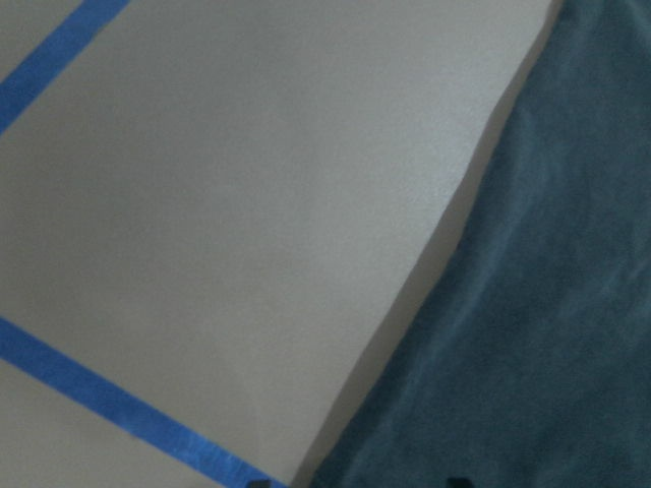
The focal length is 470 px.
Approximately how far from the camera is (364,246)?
18.1 cm

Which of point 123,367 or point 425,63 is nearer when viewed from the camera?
point 123,367

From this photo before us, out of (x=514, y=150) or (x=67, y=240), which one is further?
(x=514, y=150)

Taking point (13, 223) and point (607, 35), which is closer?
point (13, 223)

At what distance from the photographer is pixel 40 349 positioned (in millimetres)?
143

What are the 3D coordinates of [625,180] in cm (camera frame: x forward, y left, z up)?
(22.2, -14.1, 3.1)

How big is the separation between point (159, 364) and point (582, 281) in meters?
0.178

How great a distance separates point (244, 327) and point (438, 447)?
0.088 meters

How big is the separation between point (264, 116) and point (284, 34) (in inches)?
1.31

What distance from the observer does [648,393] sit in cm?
21.3

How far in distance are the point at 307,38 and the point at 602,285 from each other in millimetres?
166

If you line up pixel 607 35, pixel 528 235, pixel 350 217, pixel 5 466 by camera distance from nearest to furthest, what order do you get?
pixel 5 466 < pixel 350 217 < pixel 528 235 < pixel 607 35

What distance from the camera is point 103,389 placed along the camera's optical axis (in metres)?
0.148

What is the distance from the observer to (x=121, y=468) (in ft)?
0.484

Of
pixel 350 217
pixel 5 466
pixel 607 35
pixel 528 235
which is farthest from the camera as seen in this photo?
pixel 607 35

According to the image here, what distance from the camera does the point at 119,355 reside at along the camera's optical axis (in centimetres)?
15.0

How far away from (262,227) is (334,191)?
0.100 ft

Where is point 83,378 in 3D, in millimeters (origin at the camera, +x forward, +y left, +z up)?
(146, 75, -41)

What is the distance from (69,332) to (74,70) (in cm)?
8.4

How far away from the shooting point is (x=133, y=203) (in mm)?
154

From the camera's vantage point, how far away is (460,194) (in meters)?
0.196

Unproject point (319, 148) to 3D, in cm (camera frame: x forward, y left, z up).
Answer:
(17.7, 0.2, 3.7)

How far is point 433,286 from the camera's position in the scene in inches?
7.44
